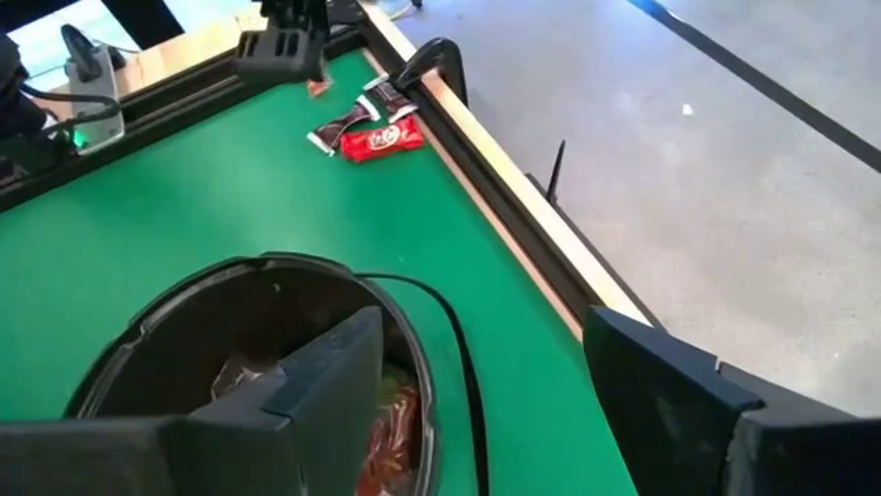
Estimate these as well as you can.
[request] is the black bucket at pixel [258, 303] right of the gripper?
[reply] no
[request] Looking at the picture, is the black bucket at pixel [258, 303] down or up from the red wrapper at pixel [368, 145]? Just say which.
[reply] down
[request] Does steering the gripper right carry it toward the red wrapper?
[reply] no
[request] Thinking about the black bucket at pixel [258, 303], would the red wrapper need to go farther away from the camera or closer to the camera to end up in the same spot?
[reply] closer
